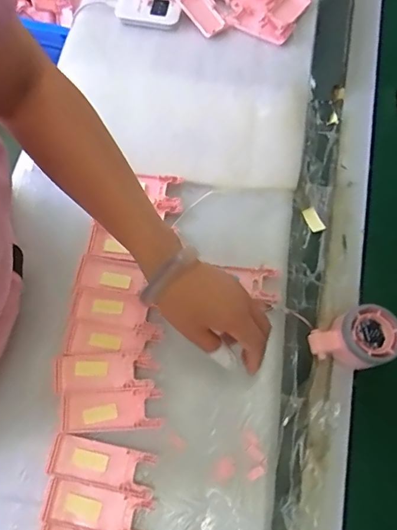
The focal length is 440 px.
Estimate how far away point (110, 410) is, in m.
0.443
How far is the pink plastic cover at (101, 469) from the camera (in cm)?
42.3
